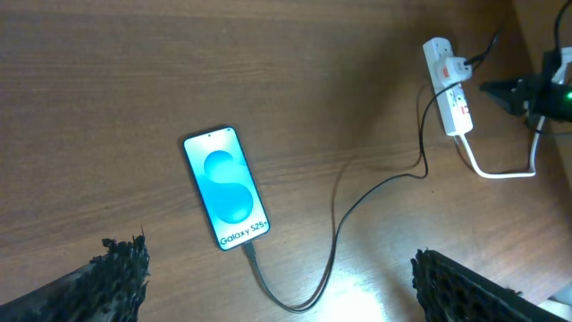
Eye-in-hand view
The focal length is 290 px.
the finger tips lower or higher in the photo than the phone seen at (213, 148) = lower
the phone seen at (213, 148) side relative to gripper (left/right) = left
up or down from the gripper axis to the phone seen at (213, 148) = down
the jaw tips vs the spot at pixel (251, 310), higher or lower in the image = higher
